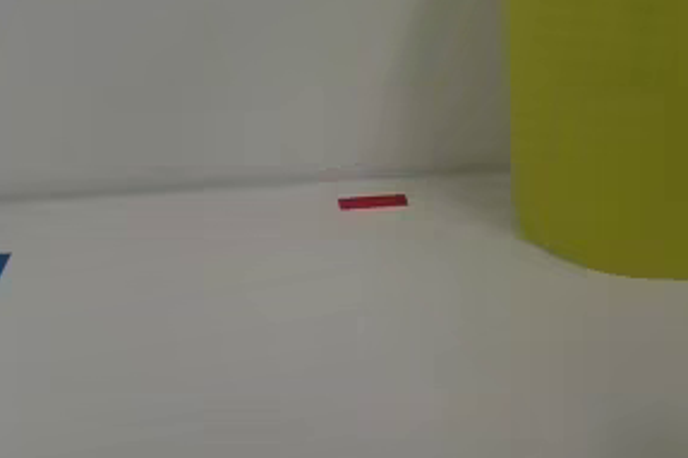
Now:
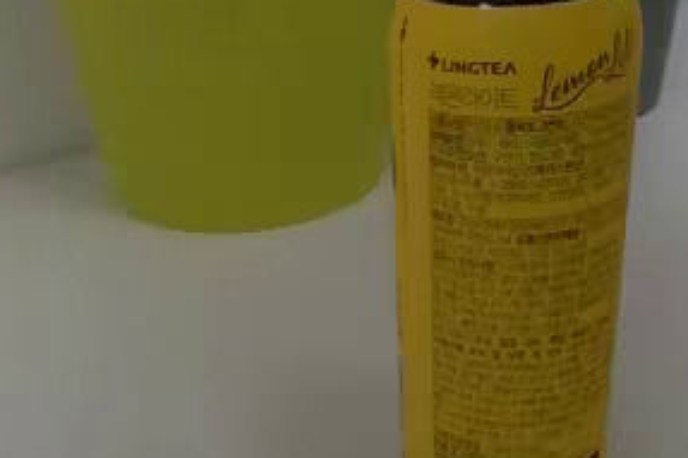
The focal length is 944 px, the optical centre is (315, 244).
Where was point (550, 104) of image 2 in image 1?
out of view
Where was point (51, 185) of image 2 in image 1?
[460, 195]
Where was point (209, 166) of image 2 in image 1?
[608, 211]
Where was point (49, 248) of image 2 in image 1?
[450, 250]
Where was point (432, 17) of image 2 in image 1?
out of view
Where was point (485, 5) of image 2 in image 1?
out of view
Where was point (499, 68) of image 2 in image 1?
out of view
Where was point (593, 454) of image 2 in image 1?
out of view
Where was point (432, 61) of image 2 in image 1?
out of view
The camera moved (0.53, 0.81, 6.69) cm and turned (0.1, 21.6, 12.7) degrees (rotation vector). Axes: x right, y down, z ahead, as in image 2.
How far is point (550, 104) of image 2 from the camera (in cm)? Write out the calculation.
Match in image 1: out of view, so can't triangulate
Depth by eye ≈ 21.9 cm
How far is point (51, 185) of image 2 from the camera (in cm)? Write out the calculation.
Match in image 1: (460, 195)
Lens distortion: small
Without the rotation = (460, 195) rotated by (-0.1, -21.6, -12.7) degrees = (88, 205)
Disparity in x = 88 - 51 = 37 px
Pixels from centre = 88 - 315 = -227 px
Depth = (focal length × move right - pixels from centre × move ahead) / disparity = (944 × 0.53 - (-227) × 6.69) / 37 = (500.32 - (-1518.63)) / 37 = 2018.95 / 37 = 54.6 cm
